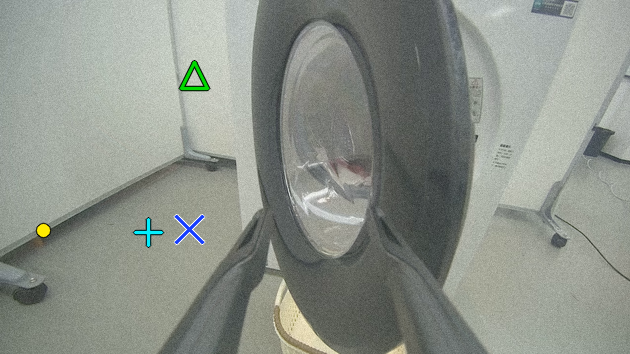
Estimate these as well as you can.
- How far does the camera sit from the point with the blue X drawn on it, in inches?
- ~31.2 inches
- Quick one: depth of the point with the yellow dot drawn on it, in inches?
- ~25.6 inches
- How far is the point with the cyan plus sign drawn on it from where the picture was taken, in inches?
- ~30.1 inches
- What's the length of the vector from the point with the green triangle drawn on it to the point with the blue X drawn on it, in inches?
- ~25.3 inches
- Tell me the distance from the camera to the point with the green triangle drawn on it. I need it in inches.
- ~39.6 inches
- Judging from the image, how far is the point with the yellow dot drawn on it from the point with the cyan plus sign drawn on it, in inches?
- ~10.7 inches
